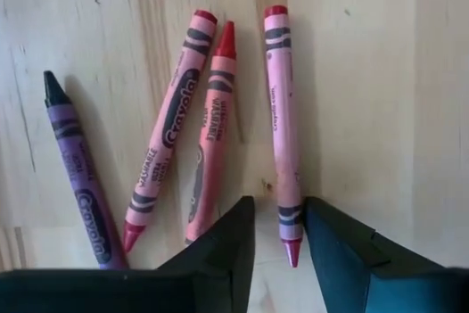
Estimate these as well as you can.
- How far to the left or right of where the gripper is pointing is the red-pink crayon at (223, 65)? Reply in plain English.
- The sideways correction needed to align the end effector with the red-pink crayon at (223, 65) is 0.02 meters to the left.
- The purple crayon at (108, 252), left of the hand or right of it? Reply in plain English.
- With the gripper as reference, the purple crayon at (108, 252) sits to the left.
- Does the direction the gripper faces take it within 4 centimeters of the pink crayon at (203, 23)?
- No
